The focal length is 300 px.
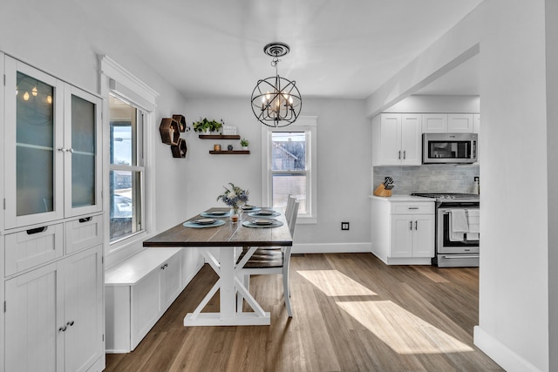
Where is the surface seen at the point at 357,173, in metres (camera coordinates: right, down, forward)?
(1.24, -0.19, 4.72)

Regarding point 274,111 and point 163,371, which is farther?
point 274,111

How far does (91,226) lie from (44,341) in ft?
1.98

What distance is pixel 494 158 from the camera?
6.31 feet

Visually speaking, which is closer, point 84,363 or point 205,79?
point 84,363

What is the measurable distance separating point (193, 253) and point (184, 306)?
940mm

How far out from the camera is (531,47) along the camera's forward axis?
5.29 feet

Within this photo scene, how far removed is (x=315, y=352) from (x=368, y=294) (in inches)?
47.8

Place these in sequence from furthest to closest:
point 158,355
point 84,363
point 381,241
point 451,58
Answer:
point 381,241, point 451,58, point 158,355, point 84,363

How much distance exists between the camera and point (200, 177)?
456 centimetres

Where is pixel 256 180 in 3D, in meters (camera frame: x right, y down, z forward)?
(-0.34, -0.08, 4.62)

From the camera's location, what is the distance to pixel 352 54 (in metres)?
2.98

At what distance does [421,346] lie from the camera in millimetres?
2145

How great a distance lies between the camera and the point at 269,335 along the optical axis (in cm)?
229

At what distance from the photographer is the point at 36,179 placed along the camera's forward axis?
1392 mm

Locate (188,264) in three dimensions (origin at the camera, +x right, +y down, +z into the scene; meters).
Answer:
(-1.06, 0.92, 3.50)

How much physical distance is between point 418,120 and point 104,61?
3.97 meters

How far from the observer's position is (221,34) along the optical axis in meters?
2.53

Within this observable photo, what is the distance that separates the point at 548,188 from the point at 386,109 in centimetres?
298

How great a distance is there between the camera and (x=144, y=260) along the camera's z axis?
2615 millimetres

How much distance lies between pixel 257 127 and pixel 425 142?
2.48 metres

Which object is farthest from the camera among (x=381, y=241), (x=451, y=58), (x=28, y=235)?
(x=381, y=241)

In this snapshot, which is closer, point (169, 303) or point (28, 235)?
point (28, 235)
